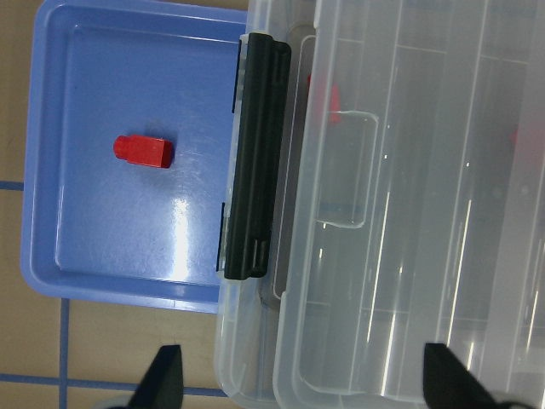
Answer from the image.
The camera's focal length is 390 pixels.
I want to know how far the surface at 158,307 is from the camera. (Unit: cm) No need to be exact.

Approx. 45 centimetres

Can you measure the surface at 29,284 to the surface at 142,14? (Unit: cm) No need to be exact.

Approx. 32 centimetres

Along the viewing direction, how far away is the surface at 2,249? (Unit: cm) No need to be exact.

Approx. 47 centimetres

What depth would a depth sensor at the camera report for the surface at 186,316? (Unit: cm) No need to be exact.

Approx. 48 centimetres

